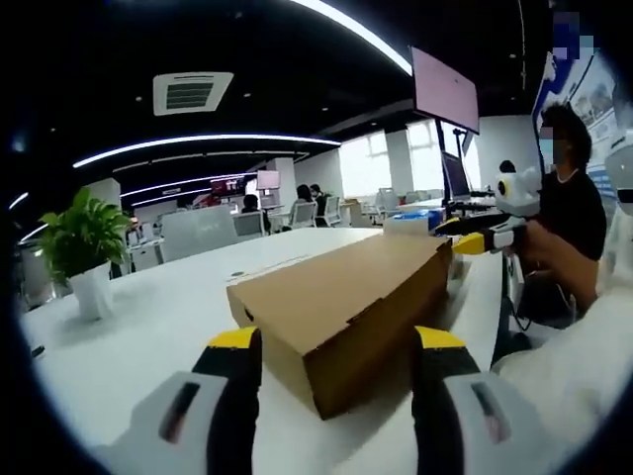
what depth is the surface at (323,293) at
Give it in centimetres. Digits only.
18.2
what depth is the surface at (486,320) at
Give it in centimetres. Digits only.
21.1
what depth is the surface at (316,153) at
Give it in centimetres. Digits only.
586.5
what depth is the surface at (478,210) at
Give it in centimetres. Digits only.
70.0
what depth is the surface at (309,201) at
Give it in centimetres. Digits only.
321.0
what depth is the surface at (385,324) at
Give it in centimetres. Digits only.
16.7
